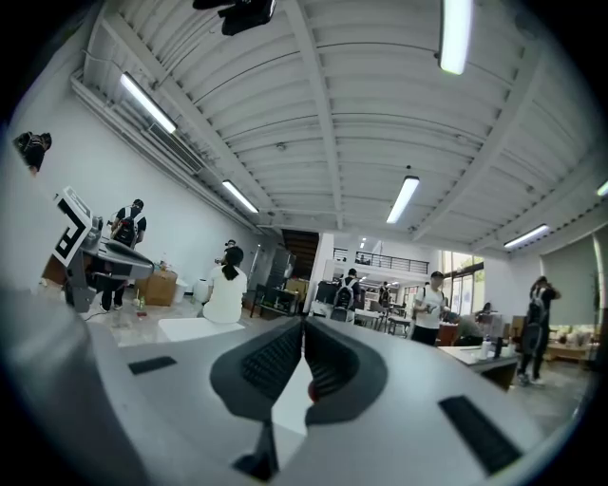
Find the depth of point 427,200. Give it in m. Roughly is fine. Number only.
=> 1.91
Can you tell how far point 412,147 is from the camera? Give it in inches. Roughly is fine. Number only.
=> 48
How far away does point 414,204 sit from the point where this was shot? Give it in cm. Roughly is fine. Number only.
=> 213
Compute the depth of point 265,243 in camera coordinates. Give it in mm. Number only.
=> 5030
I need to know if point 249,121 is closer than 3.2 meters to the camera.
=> Yes.
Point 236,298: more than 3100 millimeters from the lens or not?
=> No.
